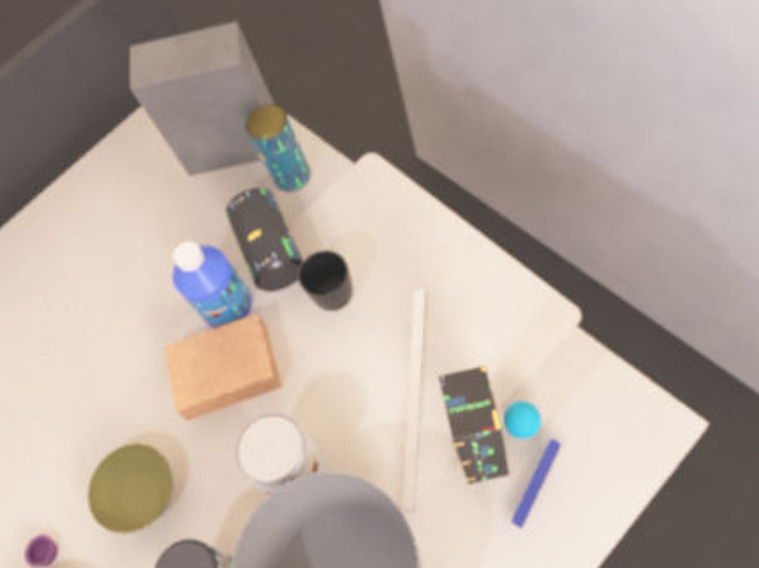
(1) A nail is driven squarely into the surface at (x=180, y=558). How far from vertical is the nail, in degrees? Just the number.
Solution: 0
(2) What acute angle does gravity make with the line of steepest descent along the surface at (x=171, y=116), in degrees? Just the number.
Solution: 0
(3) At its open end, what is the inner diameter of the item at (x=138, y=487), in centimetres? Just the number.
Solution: 9.6
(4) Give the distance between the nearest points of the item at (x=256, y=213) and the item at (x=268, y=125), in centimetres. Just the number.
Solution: 2.2
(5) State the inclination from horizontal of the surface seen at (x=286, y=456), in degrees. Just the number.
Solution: 0
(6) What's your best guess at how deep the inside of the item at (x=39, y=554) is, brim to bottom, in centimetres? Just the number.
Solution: 1.1
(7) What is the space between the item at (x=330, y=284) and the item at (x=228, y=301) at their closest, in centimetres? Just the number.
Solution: 7.3
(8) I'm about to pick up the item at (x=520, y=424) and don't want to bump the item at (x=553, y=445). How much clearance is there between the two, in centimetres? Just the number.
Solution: 1.5
